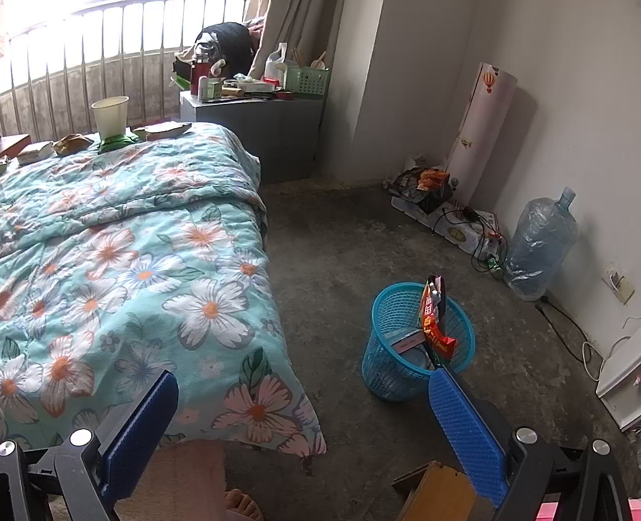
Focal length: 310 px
Input: Which is closer to where the photo was taken from, the surface at (310, 490) or the surface at (374, 38)?
A) the surface at (310, 490)
B) the surface at (374, 38)
Output: A
Input: Check the photo: how much farther is the surface at (383, 105) than the surface at (191, 305)?
A) 192.4 centimeters
B) 105.8 centimeters
C) 58.2 centimeters
Output: B
Input: Of the surface at (333, 300) and the surface at (80, 74), which one is farther from the camera?
A) the surface at (80, 74)
B) the surface at (333, 300)
Output: A
Input: what is distance of the surface at (367, 253) to the camera
A) 486.3 centimeters
B) 1004.6 centimeters
C) 114.0 centimeters
D) 235.4 centimeters
Output: C
